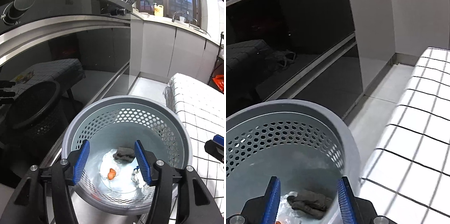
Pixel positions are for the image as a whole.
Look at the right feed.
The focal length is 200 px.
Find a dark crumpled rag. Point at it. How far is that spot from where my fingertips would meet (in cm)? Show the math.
Where the fingertips would meet: at (310, 192), depth ≈ 12.9 cm
Dark crumpled rag: at (310, 202), depth ≈ 44.0 cm
Forward = object depth - fingertip depth = 44.0 - 12.9 = 31.1 cm
Right of the fingertips ≈ 0.3 cm
Down from the fingertips ≈ 11.0 cm
Distance = √(forward² + right² + down²) = √(31.1² + 0.3² + 11.0²) = 33.0 cm
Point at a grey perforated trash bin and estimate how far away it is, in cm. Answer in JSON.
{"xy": [333, 124], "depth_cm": 24.8}
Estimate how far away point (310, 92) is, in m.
0.60
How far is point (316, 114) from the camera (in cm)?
28.0
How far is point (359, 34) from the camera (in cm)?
71.7
